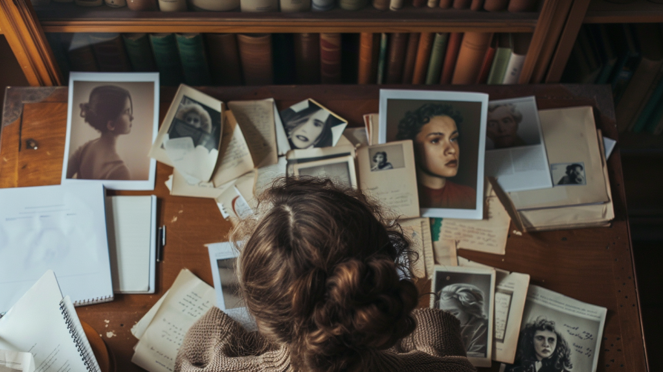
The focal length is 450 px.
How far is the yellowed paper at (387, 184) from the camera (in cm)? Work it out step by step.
Endpoints: (393, 141), (400, 218)
True size ≈ 16.3 cm
Apparent size = √((400 − 393)² + (218 − 141)²) = 77 px
Depth = focal length × true size ÷ apparent size = 450 × 16.3 ÷ 77 = 95.3 cm
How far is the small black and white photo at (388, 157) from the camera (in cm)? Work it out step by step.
Endpoints: (369, 158), (403, 155)
True size ≈ 7.4 cm
Apparent size = √((403 − 369)² + (158 − 155)²) = 34 px
Depth = focal length × true size ÷ apparent size = 450 × 7.4 ÷ 34 = 97.9 cm
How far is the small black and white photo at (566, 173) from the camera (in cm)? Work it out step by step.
Endpoints: (551, 174), (585, 173)
True size ≈ 7.3 cm
Apparent size = √((585 − 551)² + (174 − 173)²) = 34 px
Depth = focal length × true size ÷ apparent size = 450 × 7.3 ÷ 34 = 96.6 cm
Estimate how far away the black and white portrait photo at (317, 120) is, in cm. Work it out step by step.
Endpoints: (282, 123), (347, 123)
True size ≈ 14.3 cm
Apparent size = 347 − 282 = 65 px
Depth = focal length × true size ÷ apparent size = 450 × 14.3 ÷ 65 = 99.0 cm
